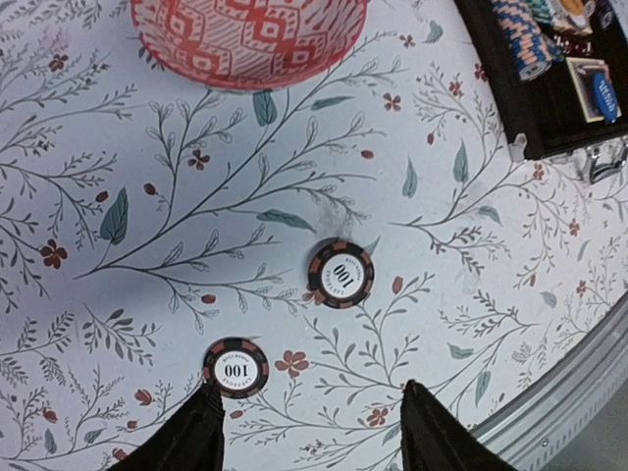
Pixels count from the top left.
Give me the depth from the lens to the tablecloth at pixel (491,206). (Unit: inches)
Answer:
Approximately 8.8 inches.
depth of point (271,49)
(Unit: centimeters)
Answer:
Close to 17.9 centimeters.
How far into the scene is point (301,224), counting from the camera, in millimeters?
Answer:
The depth is 195 millimeters.
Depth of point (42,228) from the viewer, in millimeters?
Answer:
I'd estimate 161 millimeters.
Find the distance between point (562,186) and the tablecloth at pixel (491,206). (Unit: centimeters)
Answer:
10.0 centimeters or so.
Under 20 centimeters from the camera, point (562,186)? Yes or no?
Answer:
No.
